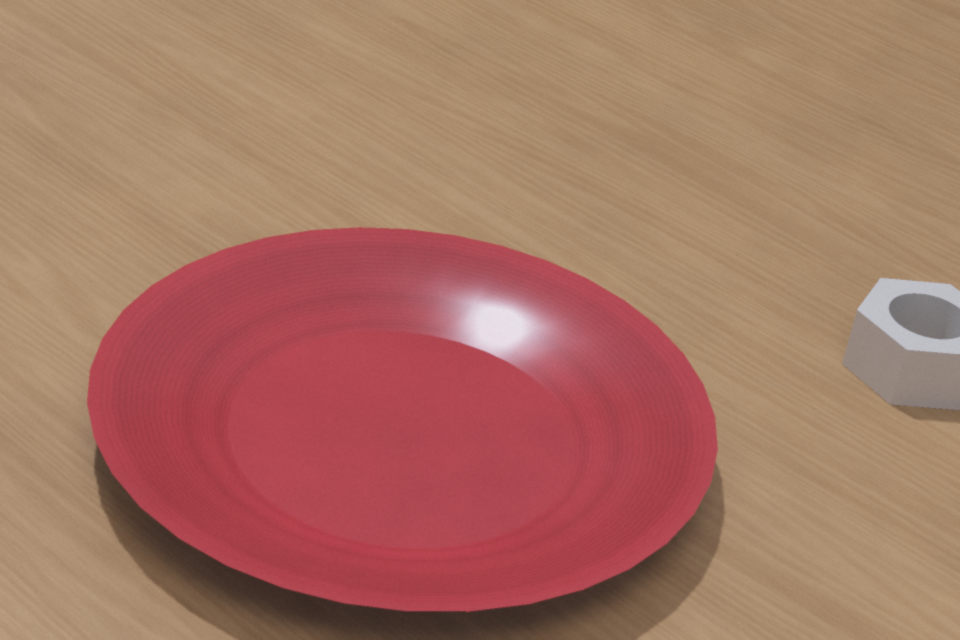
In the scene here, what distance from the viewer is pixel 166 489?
0.458m

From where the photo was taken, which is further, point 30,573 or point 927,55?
point 927,55

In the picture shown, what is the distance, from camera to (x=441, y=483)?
1.604 ft

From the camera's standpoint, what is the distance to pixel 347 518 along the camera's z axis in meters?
0.473

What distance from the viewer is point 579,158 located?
65.4 cm

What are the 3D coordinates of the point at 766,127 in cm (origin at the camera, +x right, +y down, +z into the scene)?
(10.7, -7.2, 69.1)

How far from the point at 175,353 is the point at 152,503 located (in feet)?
0.230

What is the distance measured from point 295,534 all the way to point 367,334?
3.85 inches

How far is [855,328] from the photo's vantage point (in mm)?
556

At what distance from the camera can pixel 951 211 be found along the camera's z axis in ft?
2.145

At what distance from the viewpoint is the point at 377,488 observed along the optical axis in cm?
48.4

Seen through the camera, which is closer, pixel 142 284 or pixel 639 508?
pixel 639 508

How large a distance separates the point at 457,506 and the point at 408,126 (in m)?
0.213

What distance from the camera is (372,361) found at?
0.531 meters

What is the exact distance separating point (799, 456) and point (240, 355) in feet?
0.529

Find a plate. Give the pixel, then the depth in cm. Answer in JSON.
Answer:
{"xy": [402, 419], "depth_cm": 51.0}

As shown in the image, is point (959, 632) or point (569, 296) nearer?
point (959, 632)

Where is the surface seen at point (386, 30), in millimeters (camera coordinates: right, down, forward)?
(-37, -113, 722)
